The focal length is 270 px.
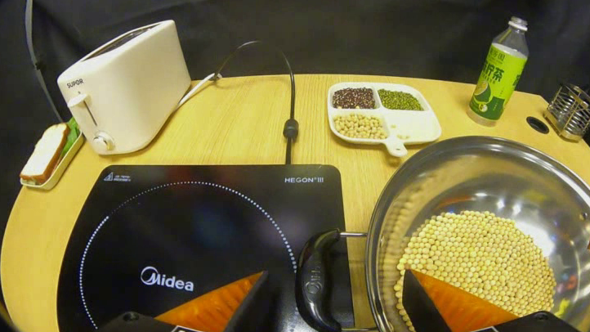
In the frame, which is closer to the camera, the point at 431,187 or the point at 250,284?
the point at 250,284

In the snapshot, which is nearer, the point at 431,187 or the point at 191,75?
the point at 431,187

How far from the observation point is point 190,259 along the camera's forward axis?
0.554 feet

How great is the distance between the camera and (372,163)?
291mm

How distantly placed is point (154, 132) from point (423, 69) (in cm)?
58.7

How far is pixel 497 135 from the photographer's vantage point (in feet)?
1.033

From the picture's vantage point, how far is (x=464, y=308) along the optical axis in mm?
83

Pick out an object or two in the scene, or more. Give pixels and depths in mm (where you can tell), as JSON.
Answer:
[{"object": "green-labelled bottle", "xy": [499, 71], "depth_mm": 260}, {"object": "light wooden tabletop", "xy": [234, 122], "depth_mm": 367}, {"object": "stainless pot", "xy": [519, 195], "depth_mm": 192}, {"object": "wire utensil caddy", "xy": [569, 111]}, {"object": "sandwich", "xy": [46, 153]}, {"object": "black induction cooktop", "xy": [192, 236], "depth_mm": 183}]

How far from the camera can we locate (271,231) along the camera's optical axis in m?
0.182

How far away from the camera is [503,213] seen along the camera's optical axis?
19.8cm

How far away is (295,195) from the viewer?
0.674 feet

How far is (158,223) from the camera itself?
0.194 metres

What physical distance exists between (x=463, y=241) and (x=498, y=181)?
8.0 centimetres

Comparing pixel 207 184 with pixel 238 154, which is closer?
pixel 207 184

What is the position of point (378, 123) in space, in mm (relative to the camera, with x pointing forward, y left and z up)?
(328, -109, 65)

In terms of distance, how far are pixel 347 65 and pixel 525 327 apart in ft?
1.986

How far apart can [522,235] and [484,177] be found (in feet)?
0.274

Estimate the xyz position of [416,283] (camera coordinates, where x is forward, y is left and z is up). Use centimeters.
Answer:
(11.9, -6.3, -7.4)
